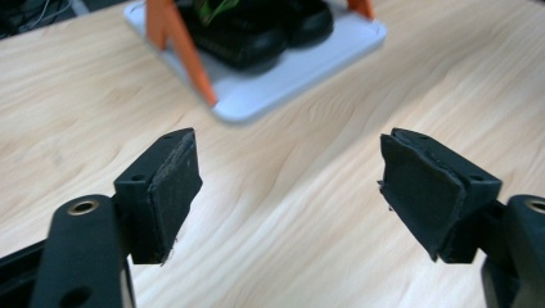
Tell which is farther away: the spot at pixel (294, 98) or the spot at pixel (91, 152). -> I'd go with the spot at pixel (294, 98).
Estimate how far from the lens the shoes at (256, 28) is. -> The shoes at (256, 28) sits about 28.0 cm away.
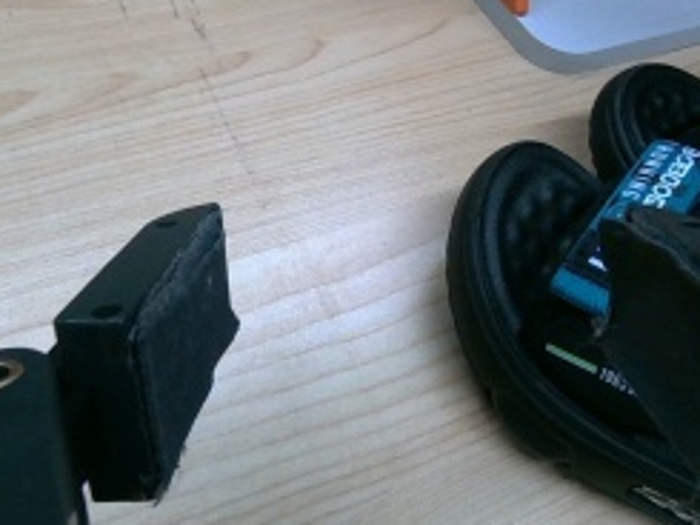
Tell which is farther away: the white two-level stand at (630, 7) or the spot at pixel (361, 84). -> I'd go with the white two-level stand at (630, 7).
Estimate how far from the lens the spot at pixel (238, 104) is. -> The spot at pixel (238, 104) sits about 24.6 cm away.
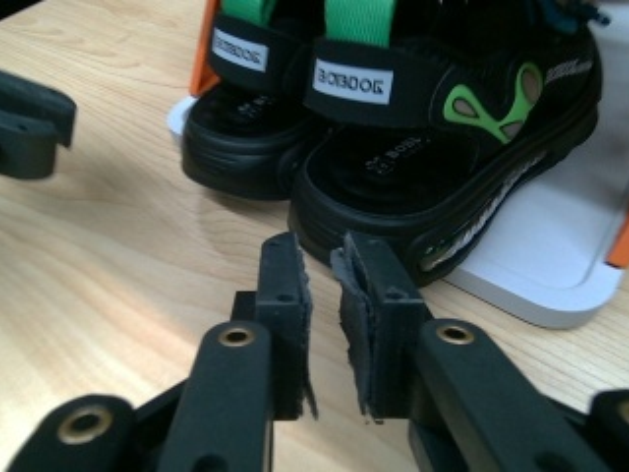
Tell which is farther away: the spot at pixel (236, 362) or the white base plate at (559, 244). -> I'd go with the white base plate at (559, 244).
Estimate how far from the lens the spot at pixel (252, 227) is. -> The spot at pixel (252, 227) sits about 20.9 cm away.
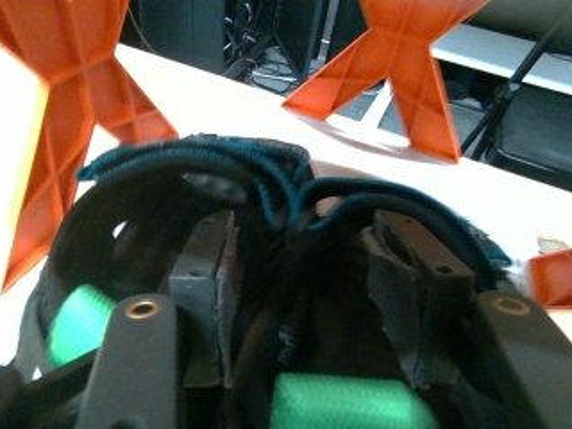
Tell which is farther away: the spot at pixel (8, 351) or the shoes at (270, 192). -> I'd go with the spot at pixel (8, 351).
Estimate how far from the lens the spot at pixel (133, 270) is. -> The spot at pixel (133, 270) sits about 11.8 cm away.
